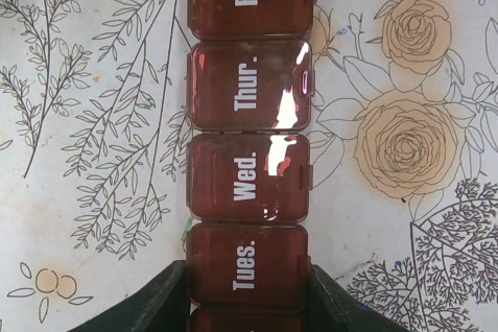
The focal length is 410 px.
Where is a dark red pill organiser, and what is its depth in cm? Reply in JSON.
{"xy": [245, 178], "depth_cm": 12.9}
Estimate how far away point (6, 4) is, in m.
0.149
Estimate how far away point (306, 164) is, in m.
0.130
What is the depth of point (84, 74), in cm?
15.1
